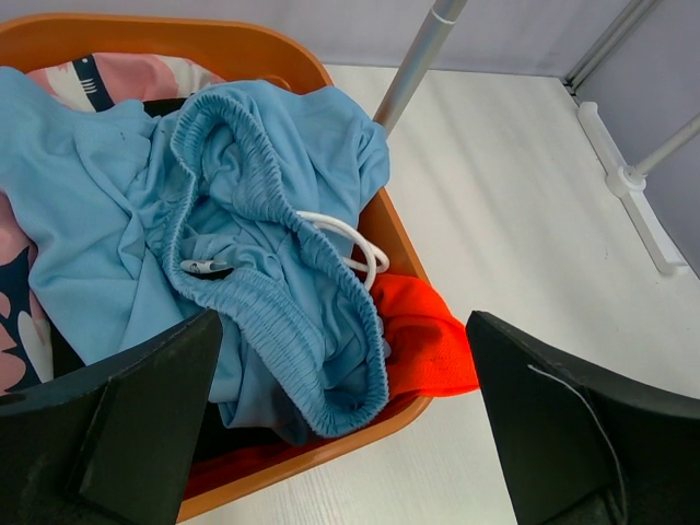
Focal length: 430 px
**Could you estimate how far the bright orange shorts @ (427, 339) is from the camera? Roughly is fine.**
approx. 12in

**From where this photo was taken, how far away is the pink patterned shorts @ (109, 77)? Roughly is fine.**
approx. 14in

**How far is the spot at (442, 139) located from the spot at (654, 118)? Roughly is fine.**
approx. 18in

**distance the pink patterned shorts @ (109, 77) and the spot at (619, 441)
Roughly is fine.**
approx. 17in

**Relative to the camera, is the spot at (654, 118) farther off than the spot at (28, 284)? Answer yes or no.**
yes

